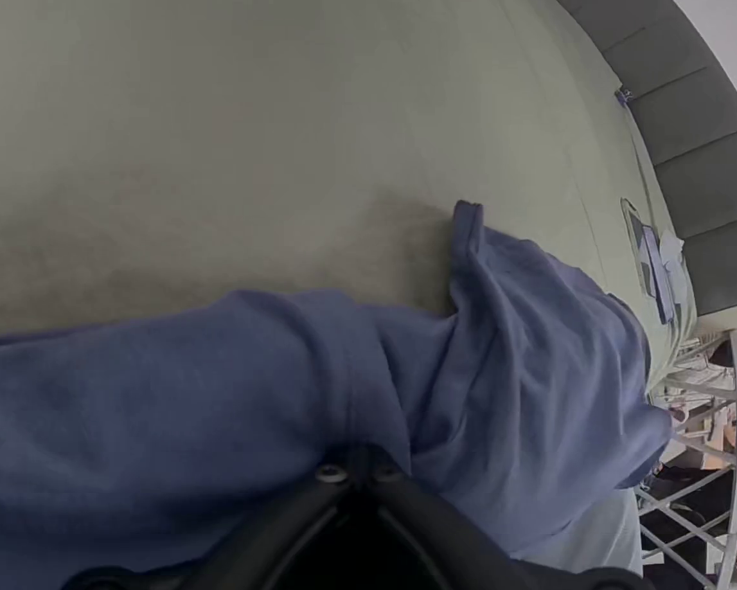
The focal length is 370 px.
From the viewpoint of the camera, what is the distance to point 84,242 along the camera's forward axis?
88 mm

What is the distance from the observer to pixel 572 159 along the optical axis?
34.7 centimetres

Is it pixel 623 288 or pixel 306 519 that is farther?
pixel 623 288

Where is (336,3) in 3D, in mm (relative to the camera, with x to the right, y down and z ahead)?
(-18, -179, 177)

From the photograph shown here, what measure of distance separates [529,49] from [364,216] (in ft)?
1.369

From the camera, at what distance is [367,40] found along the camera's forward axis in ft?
0.604

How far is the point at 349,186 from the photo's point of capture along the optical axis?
0.504 ft

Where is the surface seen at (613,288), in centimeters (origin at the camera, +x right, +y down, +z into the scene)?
(26.7, -0.6, 34.1)

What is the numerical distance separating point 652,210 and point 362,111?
2.172ft

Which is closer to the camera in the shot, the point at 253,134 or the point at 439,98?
the point at 253,134

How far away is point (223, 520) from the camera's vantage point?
9.0 centimetres

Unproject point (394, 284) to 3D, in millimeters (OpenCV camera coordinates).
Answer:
(12, -5, 159)

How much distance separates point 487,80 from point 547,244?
0.490 ft

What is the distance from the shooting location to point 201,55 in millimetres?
120

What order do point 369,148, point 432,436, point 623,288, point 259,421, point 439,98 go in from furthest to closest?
point 623,288 → point 439,98 → point 369,148 → point 432,436 → point 259,421

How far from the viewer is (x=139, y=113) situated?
0.103 meters

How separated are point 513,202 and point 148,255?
22.3 centimetres

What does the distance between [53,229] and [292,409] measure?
93 mm

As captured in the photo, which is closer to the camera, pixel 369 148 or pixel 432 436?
pixel 432 436

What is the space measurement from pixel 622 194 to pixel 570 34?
17.50 inches

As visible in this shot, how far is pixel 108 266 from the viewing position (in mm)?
92

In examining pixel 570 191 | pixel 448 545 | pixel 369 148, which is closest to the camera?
pixel 448 545

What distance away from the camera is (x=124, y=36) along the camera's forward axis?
10.0cm
